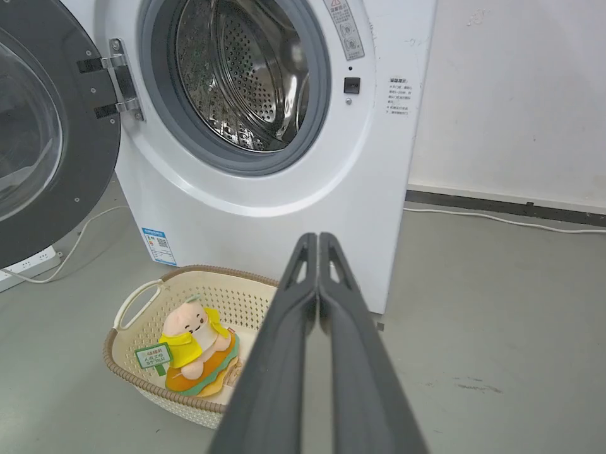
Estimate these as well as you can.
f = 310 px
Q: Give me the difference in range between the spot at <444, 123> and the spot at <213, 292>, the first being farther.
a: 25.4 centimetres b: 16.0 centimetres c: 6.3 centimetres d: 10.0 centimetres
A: a
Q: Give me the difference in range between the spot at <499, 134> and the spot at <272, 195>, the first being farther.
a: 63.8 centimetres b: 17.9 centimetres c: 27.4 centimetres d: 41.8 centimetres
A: c
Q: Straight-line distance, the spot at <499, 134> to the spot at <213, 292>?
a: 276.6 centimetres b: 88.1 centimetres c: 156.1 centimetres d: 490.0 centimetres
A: b
